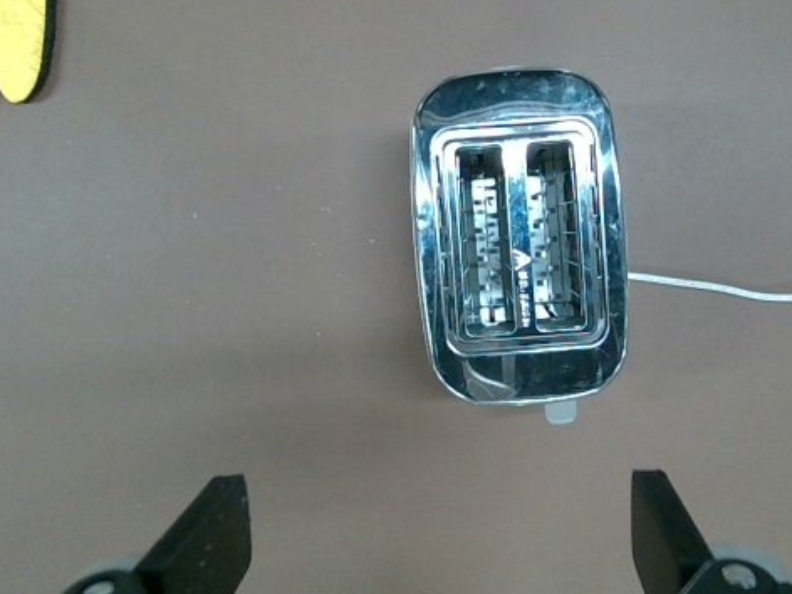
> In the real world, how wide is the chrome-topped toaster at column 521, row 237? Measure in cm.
15.4 cm
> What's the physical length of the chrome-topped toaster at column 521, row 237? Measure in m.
0.247 m
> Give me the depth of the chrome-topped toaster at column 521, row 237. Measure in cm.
48.0 cm
